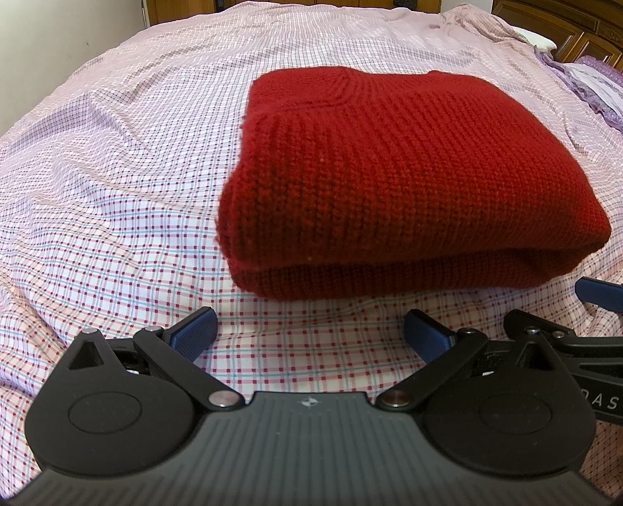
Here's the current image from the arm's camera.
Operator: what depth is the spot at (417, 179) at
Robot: approx. 3.4 in
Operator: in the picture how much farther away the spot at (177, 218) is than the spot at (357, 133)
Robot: approx. 3.1 in
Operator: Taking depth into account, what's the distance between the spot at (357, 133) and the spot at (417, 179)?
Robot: approx. 1.1 in
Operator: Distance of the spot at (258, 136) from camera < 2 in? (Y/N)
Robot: N
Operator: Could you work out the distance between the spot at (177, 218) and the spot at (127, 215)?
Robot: approx. 1.7 in
